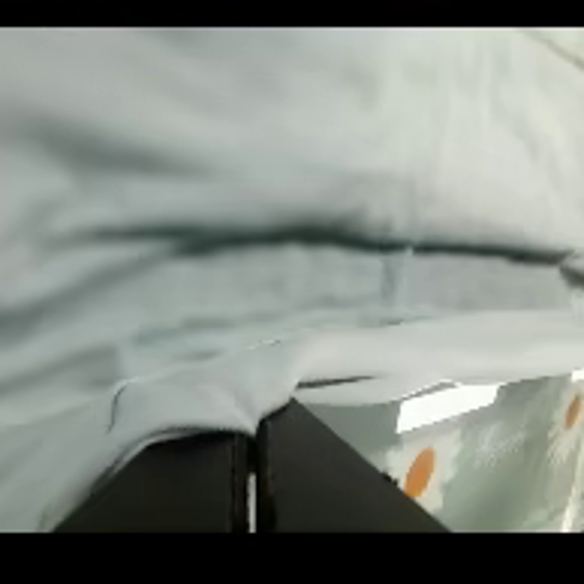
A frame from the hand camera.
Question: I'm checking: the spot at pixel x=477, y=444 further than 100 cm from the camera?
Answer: No.

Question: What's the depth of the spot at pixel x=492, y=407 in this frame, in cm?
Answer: 58.0 cm.

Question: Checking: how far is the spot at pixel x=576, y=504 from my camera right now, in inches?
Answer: 32.1 in.

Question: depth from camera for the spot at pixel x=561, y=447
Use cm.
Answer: 72.8 cm.

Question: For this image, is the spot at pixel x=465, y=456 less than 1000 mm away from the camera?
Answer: Yes.

